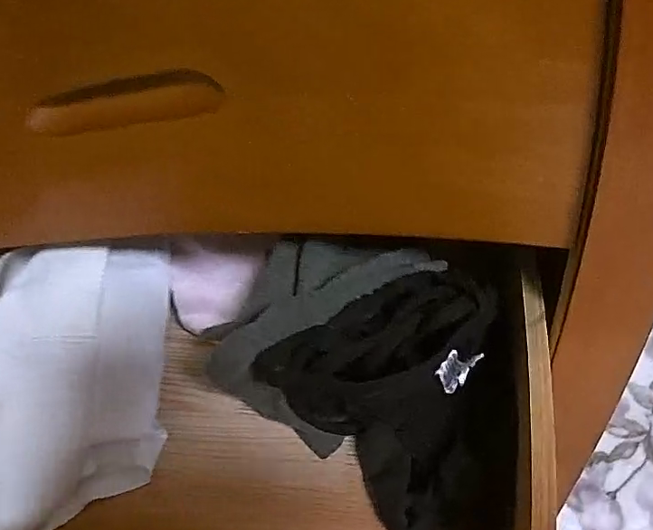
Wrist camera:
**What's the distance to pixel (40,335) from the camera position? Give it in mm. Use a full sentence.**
The distance from the camera to pixel (40,335) comes out to 268mm.

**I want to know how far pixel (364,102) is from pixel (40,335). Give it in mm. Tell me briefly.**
Between pixel (364,102) and pixel (40,335), the distance is 202mm.

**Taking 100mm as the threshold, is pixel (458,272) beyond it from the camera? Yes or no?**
Yes

